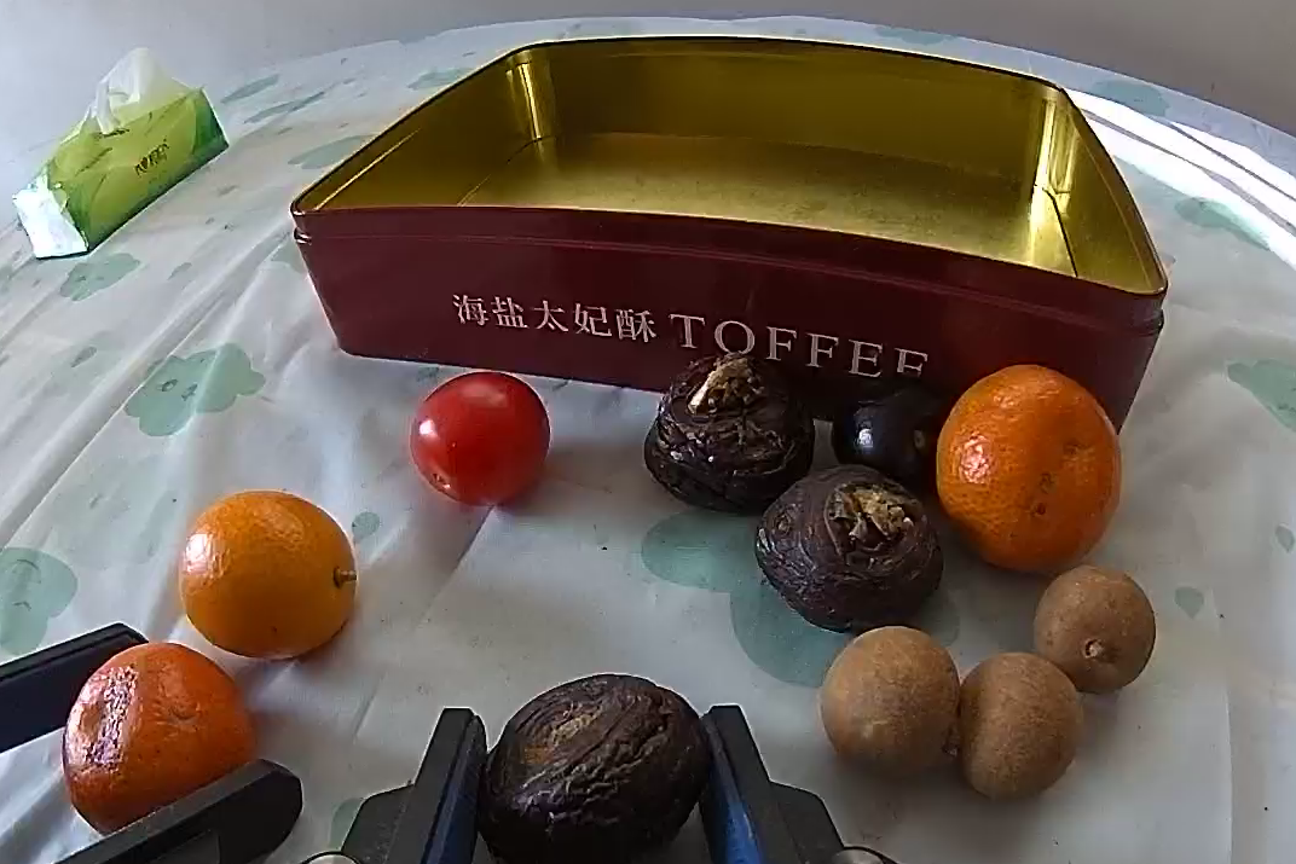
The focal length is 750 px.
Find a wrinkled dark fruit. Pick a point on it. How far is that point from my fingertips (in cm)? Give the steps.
Where the fingertips would meet: pixel (595, 748), depth ~ 12.9 cm
Wrinkled dark fruit: pixel (595, 778), depth ~ 9.9 cm
Ahead = object depth - fingertip depth = 9.9 - 12.9 = -3.0 cm
Right of the fingertips ~ 0.0 cm
Down from the fingertips ~ -0.4 cm
Distance = sqrt(ahead**2 + right**2 + down**2) = sqrt((-3.0)**2 + 0.0**2 + (-0.4)**2) = 3.0 cm
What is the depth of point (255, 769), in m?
0.117
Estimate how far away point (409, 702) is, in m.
0.141
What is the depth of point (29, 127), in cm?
98.6
